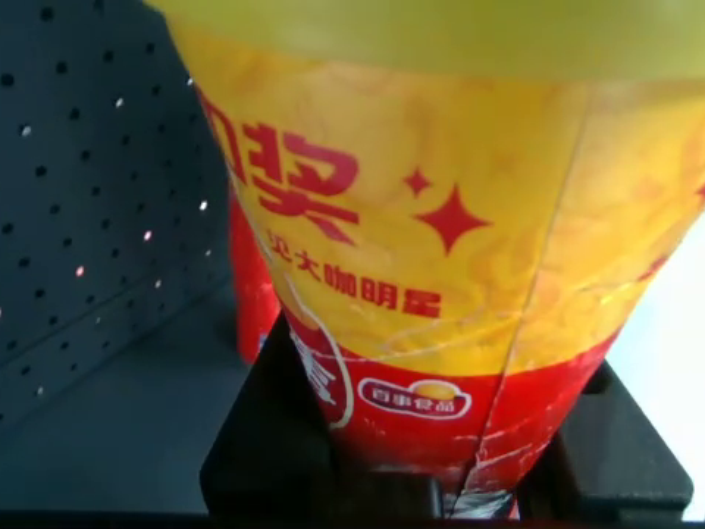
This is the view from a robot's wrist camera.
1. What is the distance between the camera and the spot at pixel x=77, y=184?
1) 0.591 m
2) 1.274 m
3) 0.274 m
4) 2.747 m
3) 0.274 m
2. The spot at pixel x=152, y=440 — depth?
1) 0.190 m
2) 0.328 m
2) 0.328 m
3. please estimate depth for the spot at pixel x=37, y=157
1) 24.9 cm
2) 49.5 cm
1) 24.9 cm
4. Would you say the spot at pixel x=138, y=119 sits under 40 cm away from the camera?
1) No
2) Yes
2) Yes
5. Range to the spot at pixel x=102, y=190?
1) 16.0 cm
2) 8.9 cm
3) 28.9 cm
3) 28.9 cm
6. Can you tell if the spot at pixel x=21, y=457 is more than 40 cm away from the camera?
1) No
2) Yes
1) No
